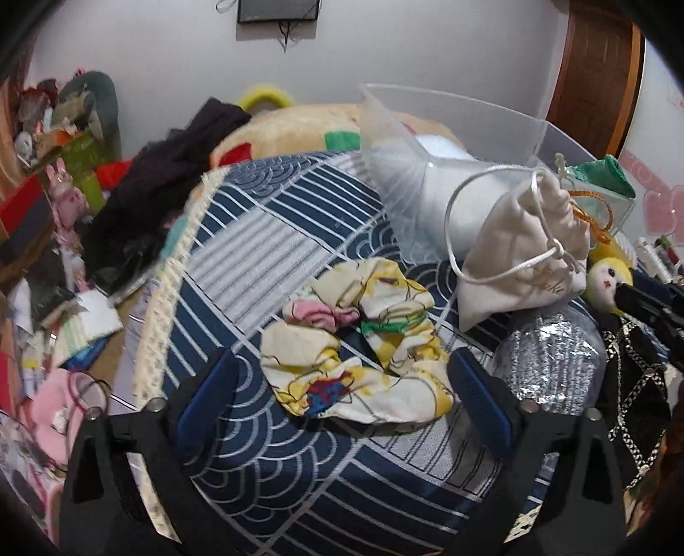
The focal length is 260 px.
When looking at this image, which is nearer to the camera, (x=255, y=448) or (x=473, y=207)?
(x=255, y=448)

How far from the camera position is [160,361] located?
0.355 feet

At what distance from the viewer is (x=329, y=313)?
0.366 feet

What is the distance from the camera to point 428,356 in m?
0.103

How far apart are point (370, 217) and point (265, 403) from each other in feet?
0.441

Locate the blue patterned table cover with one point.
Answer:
(256, 239)

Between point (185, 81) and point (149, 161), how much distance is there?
0.864 metres

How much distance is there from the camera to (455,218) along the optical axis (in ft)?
0.428

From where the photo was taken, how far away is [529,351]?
9.7cm

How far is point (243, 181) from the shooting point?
199 millimetres

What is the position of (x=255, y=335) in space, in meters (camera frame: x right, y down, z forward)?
(-0.043, 0.030, 0.124)

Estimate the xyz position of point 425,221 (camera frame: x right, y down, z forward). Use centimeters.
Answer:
(4.2, -2.8, 12.9)

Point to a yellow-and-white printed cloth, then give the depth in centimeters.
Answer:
(359, 338), 12.6 centimeters

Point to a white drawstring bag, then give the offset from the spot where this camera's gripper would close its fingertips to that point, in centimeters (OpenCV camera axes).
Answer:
[521, 261], offset (7.8, -4.1, -3.5)

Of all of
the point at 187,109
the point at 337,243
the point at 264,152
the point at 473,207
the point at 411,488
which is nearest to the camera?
the point at 411,488

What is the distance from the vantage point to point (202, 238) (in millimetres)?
162

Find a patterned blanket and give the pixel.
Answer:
(290, 128)

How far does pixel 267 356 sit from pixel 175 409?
0.047 m

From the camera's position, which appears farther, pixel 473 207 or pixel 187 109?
pixel 187 109

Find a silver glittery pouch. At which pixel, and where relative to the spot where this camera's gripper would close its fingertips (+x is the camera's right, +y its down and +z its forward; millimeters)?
(556, 359), offset (99, 3, -44)

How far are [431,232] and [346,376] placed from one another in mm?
88

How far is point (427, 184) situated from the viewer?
0.108 meters
